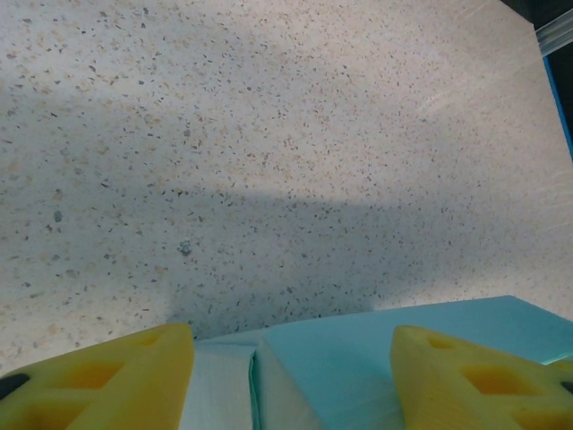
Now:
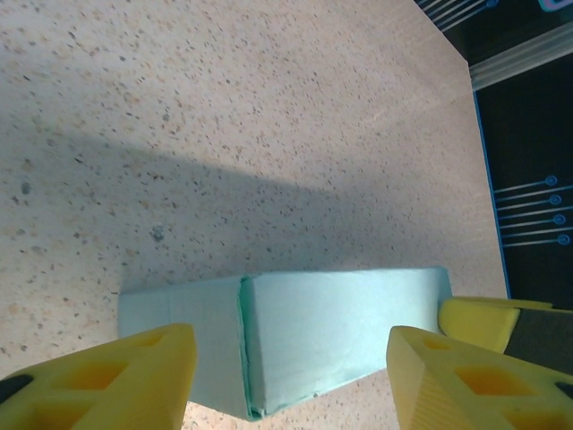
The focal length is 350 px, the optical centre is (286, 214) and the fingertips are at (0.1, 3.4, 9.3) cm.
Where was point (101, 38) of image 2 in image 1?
[120, 66]
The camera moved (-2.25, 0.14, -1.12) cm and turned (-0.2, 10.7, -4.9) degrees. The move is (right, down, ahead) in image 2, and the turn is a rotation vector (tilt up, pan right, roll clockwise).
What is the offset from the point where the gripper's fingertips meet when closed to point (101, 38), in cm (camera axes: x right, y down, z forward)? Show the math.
In image 1: (120, 66)
Lens distortion: small
Corrected for the turn = (120, 66) rotated by (0.2, -10.7, 4.9) degrees = (46, 29)
Shift in x = 46 - 101 = -55 px
Pixels from centre = 46 - 286 = -240 px
Depth = (focal length · move right - pixels from centre · move ahead) / shift = (350 · (-2.25) - (-240) · (-1.12)) / (-55) = (-787.5 - 268.8) / (-55) = -1056.3 / (-55) = 19.2 cm
Right of the camera ≈ -10.2 cm
Down from the camera ≈ -9.8 cm
From the fingertips = (right, down, depth) - fingertips = (-10.2, -9.8, 19.2) - (0.1, 3.4, 9.3) = (-10.3, -13.2, 9.9) cm
Would closing now pinch that exact spot? no
